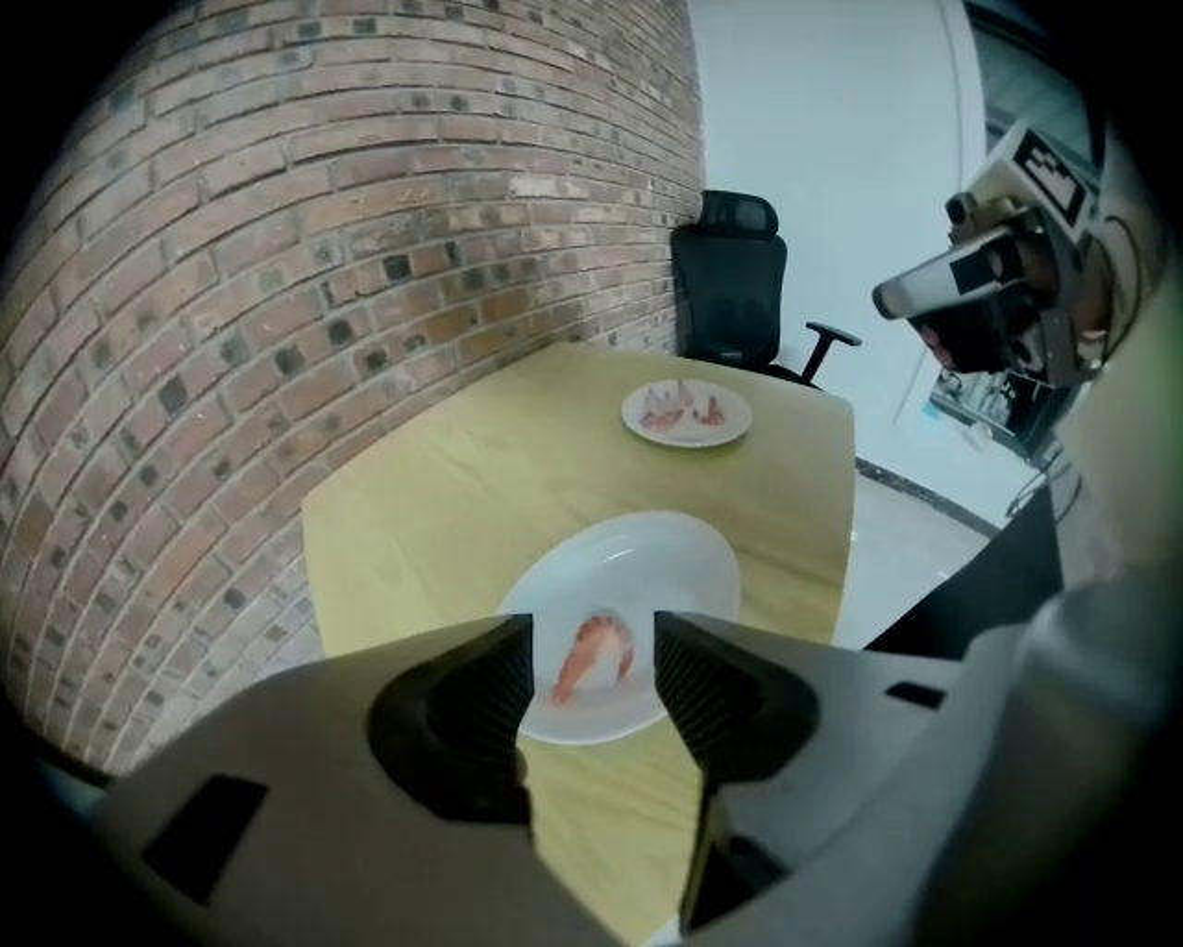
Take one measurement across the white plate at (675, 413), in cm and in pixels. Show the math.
True size: about 15.6 cm
Edges: (621, 413), (751, 413)
Apparent size = 751 - 621 = 130 px
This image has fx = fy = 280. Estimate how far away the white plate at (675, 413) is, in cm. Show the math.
Depth = focal length * true size / apparent size = 280 * 15.6 / 130 = 33.6 cm
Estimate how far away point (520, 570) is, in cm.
20.6
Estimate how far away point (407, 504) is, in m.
0.279
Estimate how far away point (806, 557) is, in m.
0.177
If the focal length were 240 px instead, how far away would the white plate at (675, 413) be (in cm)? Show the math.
Depth = focal length * true size / apparent size = 240 * 15.6 / 130 = 28.8 cm
